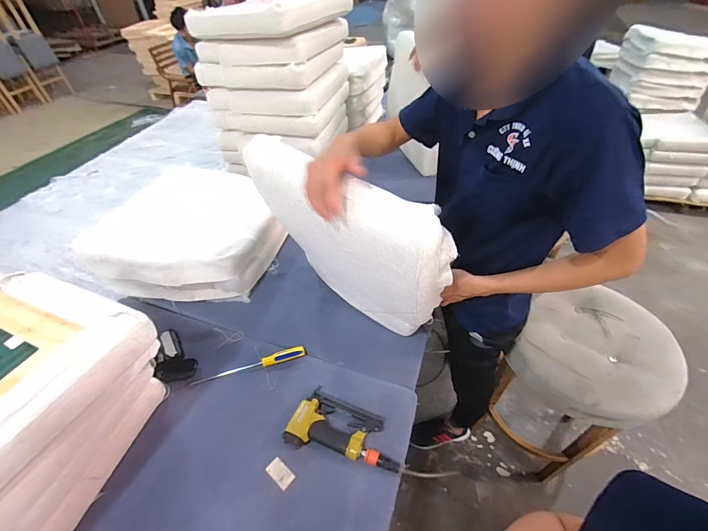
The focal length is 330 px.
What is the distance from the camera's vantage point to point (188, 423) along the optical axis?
2.524ft

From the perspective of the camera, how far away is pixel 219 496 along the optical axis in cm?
68.5

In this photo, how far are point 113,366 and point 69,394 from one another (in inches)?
2.55

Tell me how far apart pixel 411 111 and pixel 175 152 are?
1.91m

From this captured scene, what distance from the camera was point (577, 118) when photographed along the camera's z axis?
1.477 feet

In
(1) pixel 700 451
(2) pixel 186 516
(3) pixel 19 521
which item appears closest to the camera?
(3) pixel 19 521

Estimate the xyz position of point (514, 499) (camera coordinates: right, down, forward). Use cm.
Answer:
(63.4, 92.5, 130.5)

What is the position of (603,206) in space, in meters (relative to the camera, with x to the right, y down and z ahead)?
(0.363, -0.087, 0.482)

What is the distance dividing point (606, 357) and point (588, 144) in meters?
0.74

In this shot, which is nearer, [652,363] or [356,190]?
[356,190]

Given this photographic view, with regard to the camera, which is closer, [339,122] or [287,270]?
[287,270]

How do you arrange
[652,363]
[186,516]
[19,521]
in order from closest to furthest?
[19,521]
[186,516]
[652,363]

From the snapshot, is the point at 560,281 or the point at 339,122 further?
the point at 339,122

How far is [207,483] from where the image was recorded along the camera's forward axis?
70.2cm

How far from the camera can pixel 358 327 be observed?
0.94 metres

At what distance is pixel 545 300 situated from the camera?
110.4 centimetres

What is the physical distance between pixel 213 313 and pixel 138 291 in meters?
0.25

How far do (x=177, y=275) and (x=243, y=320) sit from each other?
0.22 m

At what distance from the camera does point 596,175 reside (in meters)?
0.46

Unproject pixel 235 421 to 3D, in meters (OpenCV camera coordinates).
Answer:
(-0.278, 0.367, 0.776)

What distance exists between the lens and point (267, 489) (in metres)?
0.69

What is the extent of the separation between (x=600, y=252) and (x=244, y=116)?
1306mm

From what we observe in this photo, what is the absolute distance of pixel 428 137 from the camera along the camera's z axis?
783 mm
